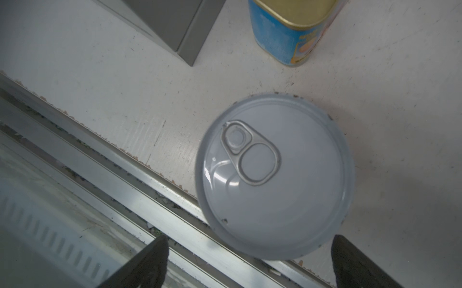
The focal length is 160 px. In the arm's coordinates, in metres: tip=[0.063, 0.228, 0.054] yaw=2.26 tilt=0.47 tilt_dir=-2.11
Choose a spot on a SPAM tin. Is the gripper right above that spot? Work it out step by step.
SPAM tin: pixel (292, 30)
Where the gripper would land: (256, 211)
Error right in the picture ≈ 0.025 m
Error up in the picture ≈ 0.112 m
Picture right, in the arm's axes = (cos(yaw), sin(yaw)) = (cos(2.26), sin(2.26)) = (-0.636, 0.772)
Picture up, in the arm's axes = (-sin(yaw), cos(yaw)) = (-0.772, -0.636)
Move = error right * picture right + error up * picture up = 0.025 * (-0.636, 0.772) + 0.112 * (-0.772, -0.636) = (-0.102, -0.052) m
Goal = tip + move = (0.063, 0.228) + (-0.102, -0.052) = (-0.039, 0.176) m
Distance to move = sqrt((-0.102)^2 + (-0.052)^2) = 0.114 m
Lined up (within 0.02 m)? 0.114 >= 0.02, so no
